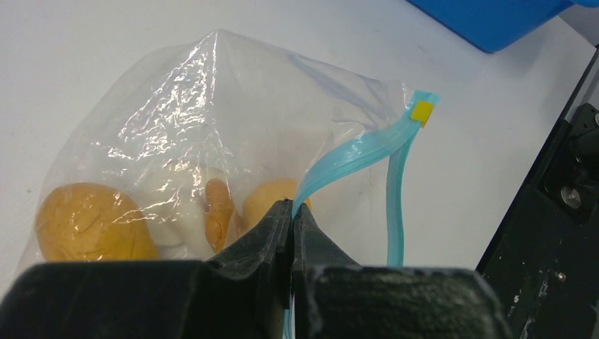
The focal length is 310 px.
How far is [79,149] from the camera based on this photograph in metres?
0.261

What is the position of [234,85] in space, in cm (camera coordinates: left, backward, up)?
(7.0, -30.7, 8.8)

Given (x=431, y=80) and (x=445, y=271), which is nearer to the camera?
(x=445, y=271)

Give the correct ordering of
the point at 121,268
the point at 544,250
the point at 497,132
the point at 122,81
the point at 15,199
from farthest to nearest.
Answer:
the point at 497,132 → the point at 544,250 → the point at 122,81 → the point at 15,199 → the point at 121,268

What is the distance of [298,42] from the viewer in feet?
1.191

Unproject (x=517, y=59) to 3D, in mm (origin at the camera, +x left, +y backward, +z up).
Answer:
(-322, -457, 171)

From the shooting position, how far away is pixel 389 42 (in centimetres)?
40.2

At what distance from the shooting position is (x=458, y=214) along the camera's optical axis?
334 millimetres

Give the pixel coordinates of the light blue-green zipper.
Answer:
(353, 157)

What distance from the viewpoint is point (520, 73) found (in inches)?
17.63

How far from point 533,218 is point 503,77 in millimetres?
208

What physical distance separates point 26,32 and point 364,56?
35.0 centimetres

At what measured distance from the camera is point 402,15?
427 mm

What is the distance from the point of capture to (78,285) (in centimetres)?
3.2

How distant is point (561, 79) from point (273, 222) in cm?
56.3

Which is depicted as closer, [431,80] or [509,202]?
[509,202]

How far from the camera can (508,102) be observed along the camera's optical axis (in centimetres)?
41.7

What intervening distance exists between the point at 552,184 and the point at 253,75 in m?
0.387
